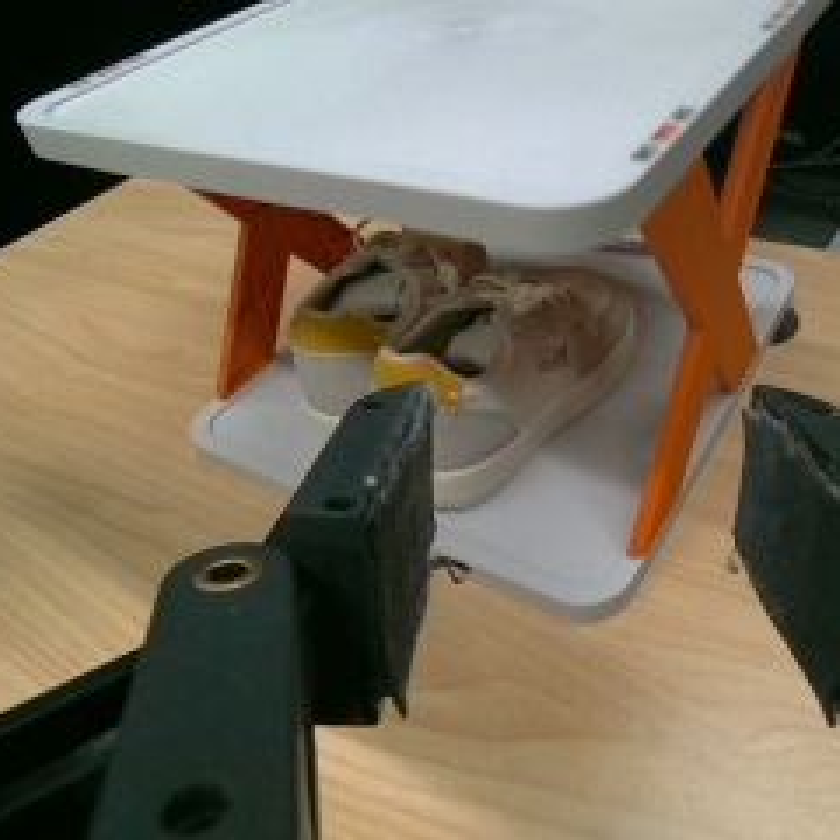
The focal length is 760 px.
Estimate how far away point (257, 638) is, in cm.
6.1
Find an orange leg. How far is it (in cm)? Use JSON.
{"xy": [701, 222], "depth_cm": 25.1}
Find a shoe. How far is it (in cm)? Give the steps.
Position in the image: (519, 344)
Endpoints: (445, 298), (558, 427)
Apparent size = sqrt((558 - 445)^2 + (427 - 298)^2) = 171 px
Physical size ≈ 7.6 cm
Distance = focal length * physical size / apparent size = 760 * 7.6 / 171 = 33.8 cm
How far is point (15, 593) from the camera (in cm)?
33.1
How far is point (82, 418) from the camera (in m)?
0.42
